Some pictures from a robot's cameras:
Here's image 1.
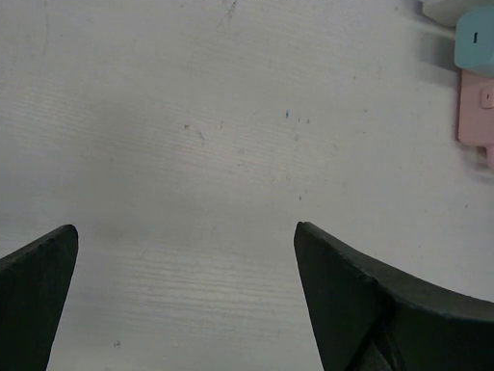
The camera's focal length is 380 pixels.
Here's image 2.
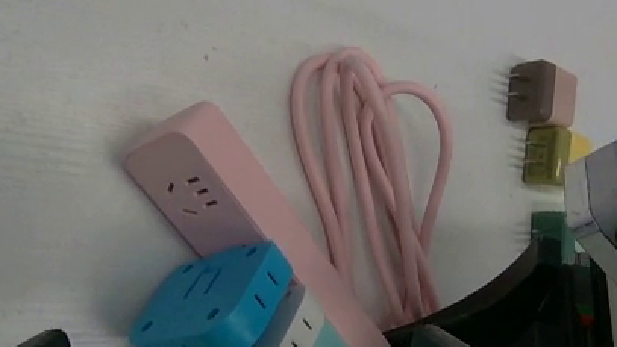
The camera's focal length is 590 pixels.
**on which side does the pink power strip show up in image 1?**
Right

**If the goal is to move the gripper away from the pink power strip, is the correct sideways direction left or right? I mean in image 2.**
Right

